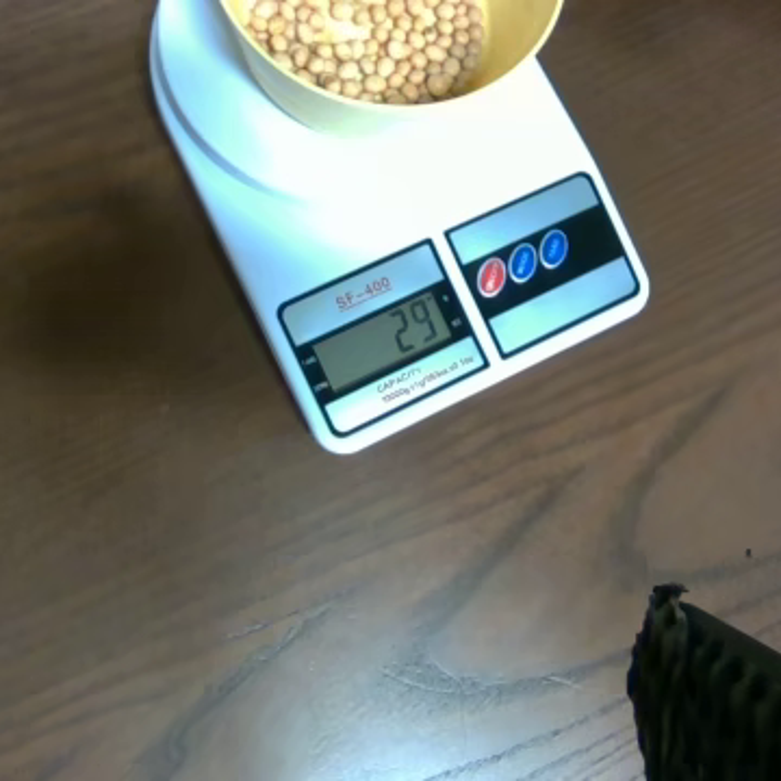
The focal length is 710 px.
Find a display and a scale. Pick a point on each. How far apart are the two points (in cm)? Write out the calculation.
Display: at (391, 337), depth ≈ 27.1 cm
Scale: at (426, 239), depth ≈ 27.5 cm
Gap in the image plane ≈ 4.1 cm
Depth gap = 27.5 − 27.1 = 0.4 cm
Distance = √(gap in the image plane² + depth gap²) = √(4.1² + 0.4²) = 4.1 cm
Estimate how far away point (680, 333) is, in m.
0.30
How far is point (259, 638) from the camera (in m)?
0.27
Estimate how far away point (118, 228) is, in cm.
28.9
